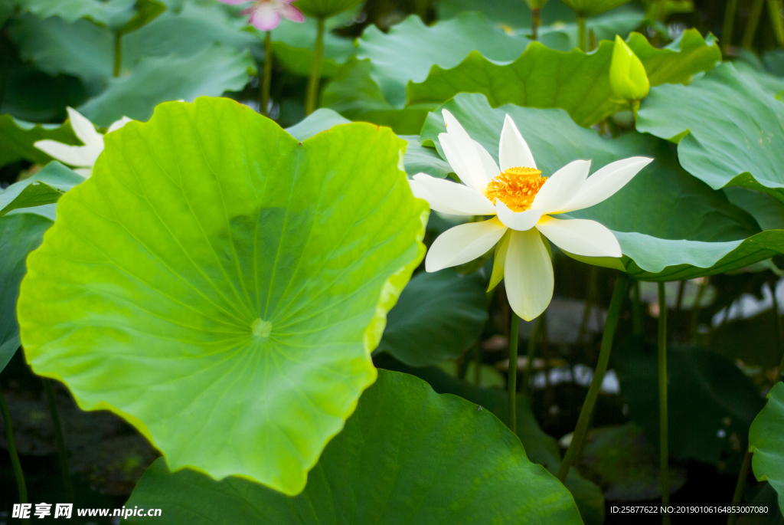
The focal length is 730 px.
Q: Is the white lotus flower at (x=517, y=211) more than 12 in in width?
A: no
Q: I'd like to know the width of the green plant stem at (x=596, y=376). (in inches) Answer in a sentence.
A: The real width of the green plant stem at (x=596, y=376) is roughly 0.4 in.
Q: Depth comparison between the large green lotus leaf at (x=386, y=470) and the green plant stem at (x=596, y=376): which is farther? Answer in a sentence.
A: Looking at the large green lotus leaf at (x=386, y=470) and the green plant stem at (x=596, y=376), the one further back is the green plant stem.
